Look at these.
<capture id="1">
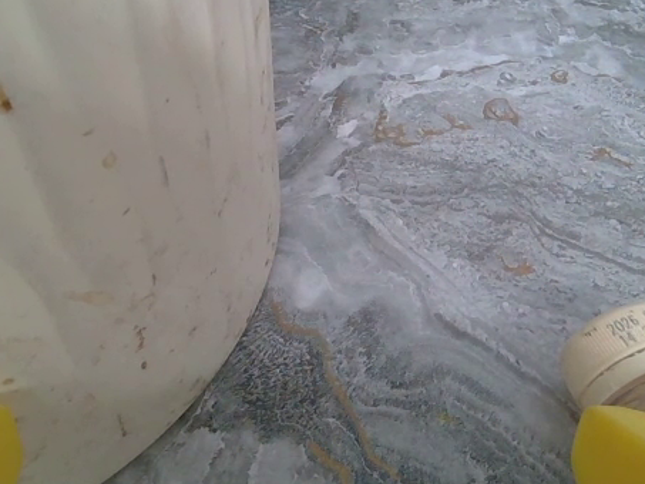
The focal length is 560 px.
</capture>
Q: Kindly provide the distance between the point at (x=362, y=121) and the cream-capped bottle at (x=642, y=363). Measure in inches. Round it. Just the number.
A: 5
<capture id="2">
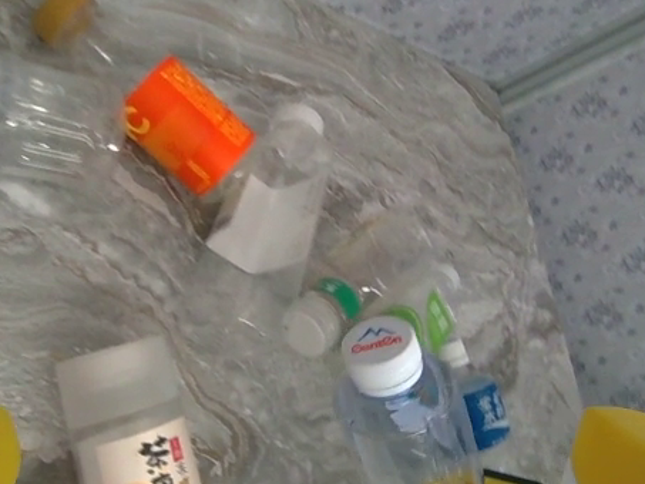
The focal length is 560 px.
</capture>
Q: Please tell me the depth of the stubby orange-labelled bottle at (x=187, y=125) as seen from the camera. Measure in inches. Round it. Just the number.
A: 13
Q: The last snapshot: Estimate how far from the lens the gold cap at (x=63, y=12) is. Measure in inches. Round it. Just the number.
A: 12
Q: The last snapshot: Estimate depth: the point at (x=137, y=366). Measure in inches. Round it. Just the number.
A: 11
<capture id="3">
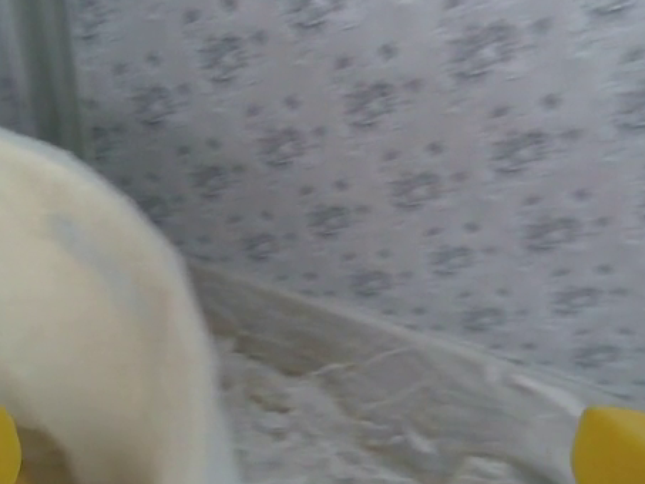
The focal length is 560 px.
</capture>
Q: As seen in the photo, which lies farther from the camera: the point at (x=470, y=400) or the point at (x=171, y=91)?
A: point at (x=470, y=400)
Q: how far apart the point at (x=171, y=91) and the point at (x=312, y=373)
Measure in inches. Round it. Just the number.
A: 11
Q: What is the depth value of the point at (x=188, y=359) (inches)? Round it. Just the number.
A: 7
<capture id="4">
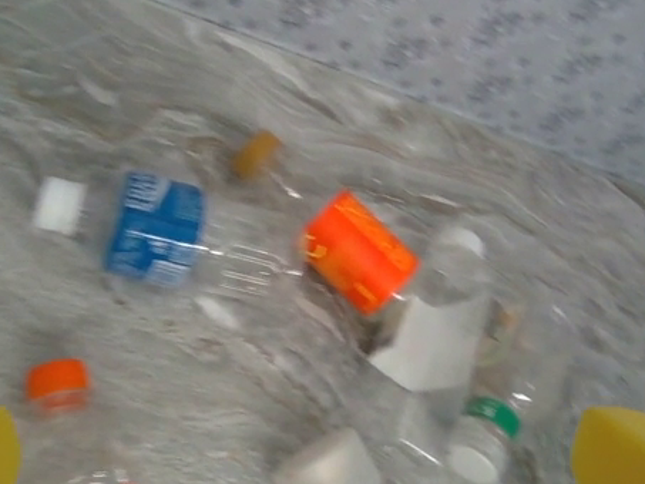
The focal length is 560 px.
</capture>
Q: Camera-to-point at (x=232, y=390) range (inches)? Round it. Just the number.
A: 14
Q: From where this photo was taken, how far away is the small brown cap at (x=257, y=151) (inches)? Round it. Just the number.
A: 15
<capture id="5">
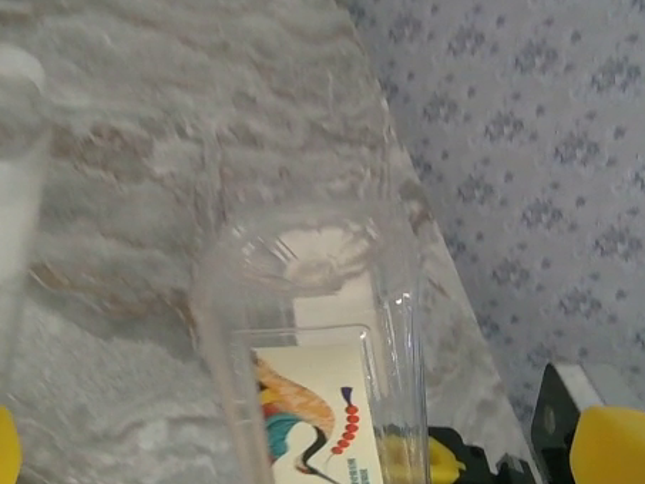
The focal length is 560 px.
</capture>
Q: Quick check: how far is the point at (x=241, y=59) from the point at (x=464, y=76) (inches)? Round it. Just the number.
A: 12
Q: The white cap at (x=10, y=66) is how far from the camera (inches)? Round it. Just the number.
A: 12
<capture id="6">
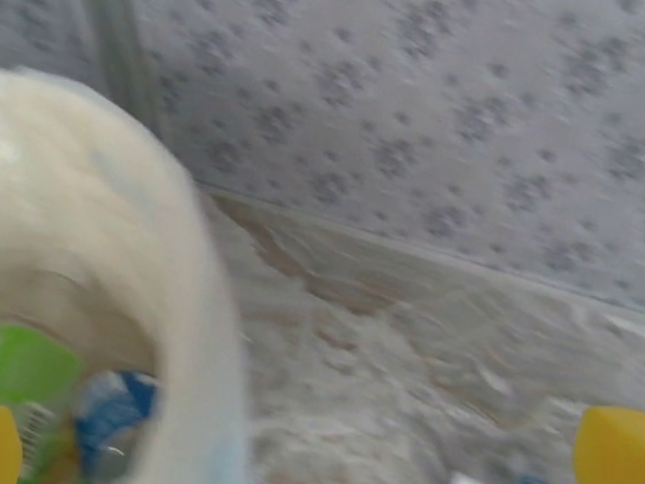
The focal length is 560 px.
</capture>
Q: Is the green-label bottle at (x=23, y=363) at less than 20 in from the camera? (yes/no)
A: yes
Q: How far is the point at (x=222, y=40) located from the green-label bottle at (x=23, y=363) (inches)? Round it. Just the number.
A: 12
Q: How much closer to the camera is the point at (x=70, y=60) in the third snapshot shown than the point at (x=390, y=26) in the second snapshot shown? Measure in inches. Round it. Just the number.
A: 10
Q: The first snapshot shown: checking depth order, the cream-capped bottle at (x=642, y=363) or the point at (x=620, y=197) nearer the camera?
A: cream-capped bottle at (x=642, y=363)
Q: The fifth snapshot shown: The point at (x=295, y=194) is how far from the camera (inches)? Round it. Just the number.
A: 20
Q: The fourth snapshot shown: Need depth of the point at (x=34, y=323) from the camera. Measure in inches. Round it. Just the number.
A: 12
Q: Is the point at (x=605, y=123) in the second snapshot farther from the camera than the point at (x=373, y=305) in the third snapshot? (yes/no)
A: yes
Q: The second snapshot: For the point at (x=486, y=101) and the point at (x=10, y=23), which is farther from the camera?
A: point at (x=486, y=101)
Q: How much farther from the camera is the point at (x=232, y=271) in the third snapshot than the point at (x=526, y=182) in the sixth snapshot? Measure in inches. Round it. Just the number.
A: 4
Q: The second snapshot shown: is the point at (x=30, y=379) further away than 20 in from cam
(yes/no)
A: no
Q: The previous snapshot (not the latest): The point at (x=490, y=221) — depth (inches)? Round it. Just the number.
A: 29
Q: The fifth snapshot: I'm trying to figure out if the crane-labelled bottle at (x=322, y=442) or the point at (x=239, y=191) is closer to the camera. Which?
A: crane-labelled bottle at (x=322, y=442)
